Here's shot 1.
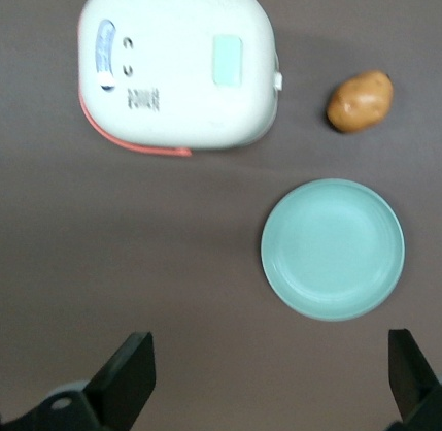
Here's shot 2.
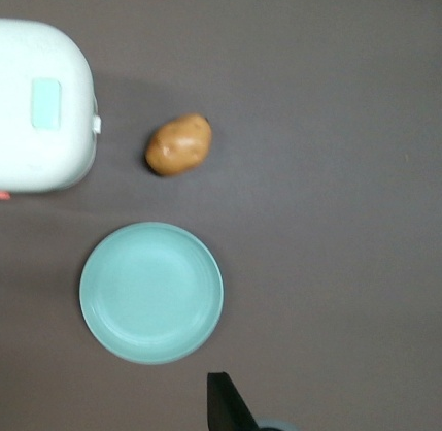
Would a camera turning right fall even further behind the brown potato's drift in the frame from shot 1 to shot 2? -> yes
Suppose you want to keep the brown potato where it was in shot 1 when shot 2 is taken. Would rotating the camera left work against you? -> no
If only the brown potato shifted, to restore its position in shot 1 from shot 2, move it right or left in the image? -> right
